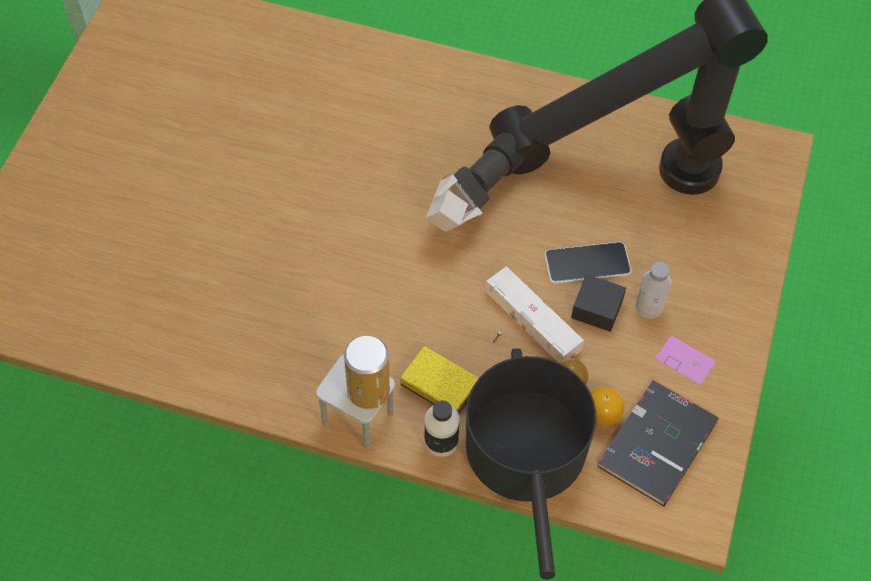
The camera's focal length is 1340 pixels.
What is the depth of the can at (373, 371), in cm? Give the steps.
Real size ≈ 6.4 cm
Edges: (345, 373), (389, 371)
Size in pixels = √((389 - 345)² + (373 - 371)²) = 44 px
Distance from the camera = focal length · real size / size in pixels = 1340 · 6.4 / 44 = 194.9 cm
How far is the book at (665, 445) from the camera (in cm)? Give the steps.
Real size ≈ 12.1 cm
Edges: (625, 421), (691, 462)
Size in pixels = √((691 - 625)² + (462 - 421)²) = 78 px
Distance from the camera = focal length · real size / size in pixels = 1340 · 12.1 / 78 = 207.9 cm
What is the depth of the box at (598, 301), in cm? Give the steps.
Real size ≈ 7.8 cm
Edges: (591, 324), (605, 281)
Size in pixels = √((605 - 591)² + (324 - 281)²) = 45 px
Distance from the camera = focal length · real size / size in pixels = 1340 · 7.8 / 45 = 232.3 cm
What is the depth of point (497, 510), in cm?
293.0
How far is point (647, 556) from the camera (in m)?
2.879
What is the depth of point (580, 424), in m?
2.158
